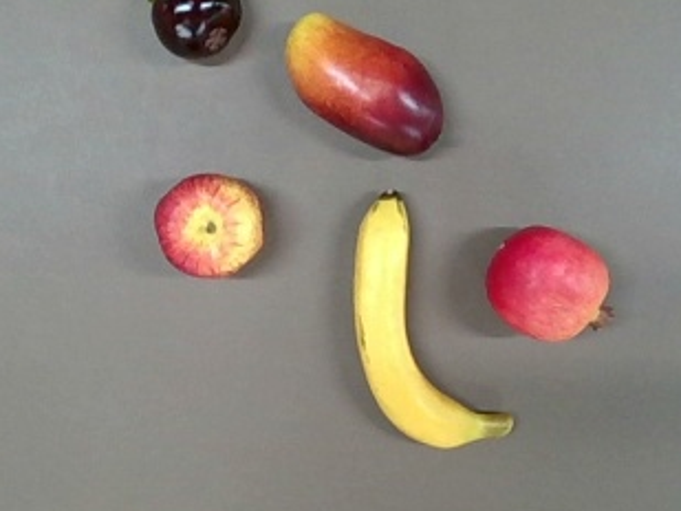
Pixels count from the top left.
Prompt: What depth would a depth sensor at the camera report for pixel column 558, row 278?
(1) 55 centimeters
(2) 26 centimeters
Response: 1

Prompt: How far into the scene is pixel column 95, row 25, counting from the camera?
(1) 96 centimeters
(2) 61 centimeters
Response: 2

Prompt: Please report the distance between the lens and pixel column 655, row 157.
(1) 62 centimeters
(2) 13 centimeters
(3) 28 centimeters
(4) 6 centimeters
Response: 1

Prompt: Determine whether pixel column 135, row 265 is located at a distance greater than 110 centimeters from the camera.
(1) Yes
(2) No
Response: 2

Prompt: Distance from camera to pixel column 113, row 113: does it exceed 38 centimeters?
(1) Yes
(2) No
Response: 1

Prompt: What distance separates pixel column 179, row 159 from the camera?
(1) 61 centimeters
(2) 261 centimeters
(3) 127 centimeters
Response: 1

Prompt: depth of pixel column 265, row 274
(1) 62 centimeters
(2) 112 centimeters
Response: 1

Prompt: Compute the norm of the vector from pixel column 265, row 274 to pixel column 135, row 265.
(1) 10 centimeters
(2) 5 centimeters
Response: 1

